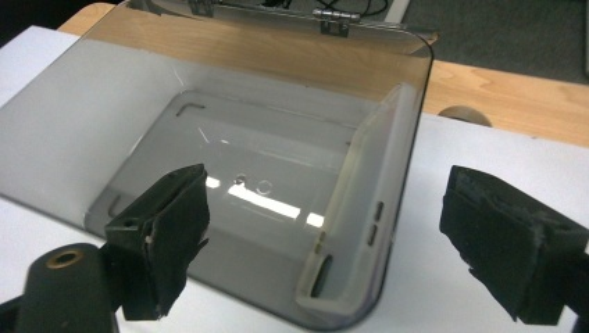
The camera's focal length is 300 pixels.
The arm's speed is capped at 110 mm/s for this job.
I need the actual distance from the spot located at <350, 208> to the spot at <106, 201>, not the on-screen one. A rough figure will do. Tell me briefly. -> The distance is about 8 in.
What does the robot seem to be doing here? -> Reaching toward a clear plastic container
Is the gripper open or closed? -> Open
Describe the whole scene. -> A clear, smoky plastic container with metal hinges along its far edge sits on a white surface, with a pale translucent piece along its right side. Two dark gripper fingers come in from the left and right edges of the view. Behind the container are a strip of light wood and a dark grey area.
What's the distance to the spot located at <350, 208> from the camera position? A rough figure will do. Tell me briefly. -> 9 in from the camera.
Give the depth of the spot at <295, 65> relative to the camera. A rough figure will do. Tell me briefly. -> It's about 11 in away.
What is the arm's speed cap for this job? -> The arm's speed is capped at 110 mm/s.
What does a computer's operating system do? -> It manages the computer's hardware and lets other programs run on it.
